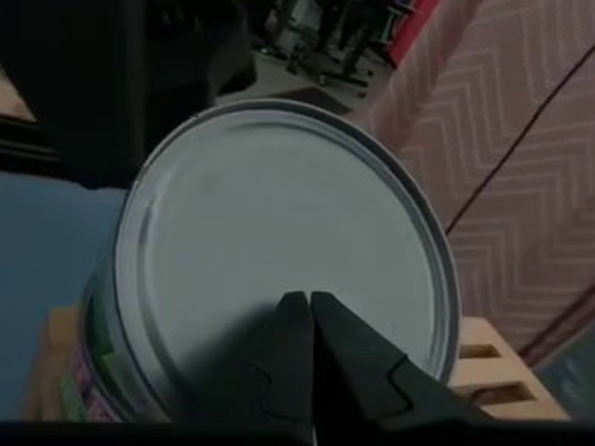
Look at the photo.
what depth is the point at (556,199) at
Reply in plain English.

About 1.44 m from the camera.

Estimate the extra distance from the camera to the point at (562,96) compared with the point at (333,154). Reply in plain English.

Approximately 1.25 m.

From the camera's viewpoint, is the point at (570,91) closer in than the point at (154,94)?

no

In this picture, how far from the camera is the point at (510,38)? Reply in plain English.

It's roughly 1.40 m from the lens.

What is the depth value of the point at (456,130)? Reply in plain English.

Around 1.51 m.

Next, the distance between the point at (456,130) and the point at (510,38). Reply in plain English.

Around 0.27 m.

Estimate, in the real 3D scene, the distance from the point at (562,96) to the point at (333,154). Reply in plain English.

Just about 1.45 m.

